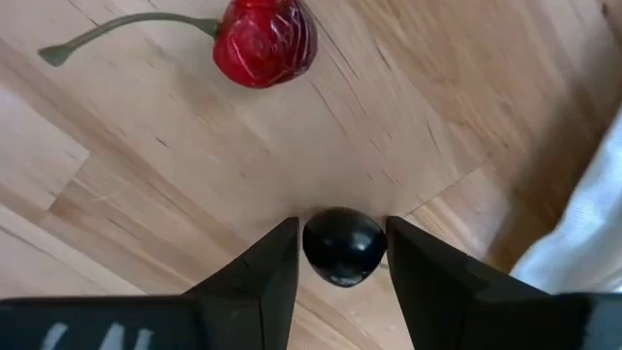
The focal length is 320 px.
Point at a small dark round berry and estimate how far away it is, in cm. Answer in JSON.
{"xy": [342, 245], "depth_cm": 9.4}
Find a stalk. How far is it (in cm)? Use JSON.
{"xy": [205, 25], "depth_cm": 8.1}
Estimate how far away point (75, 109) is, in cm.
9.5
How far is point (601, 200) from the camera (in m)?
0.089
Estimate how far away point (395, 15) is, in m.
0.081
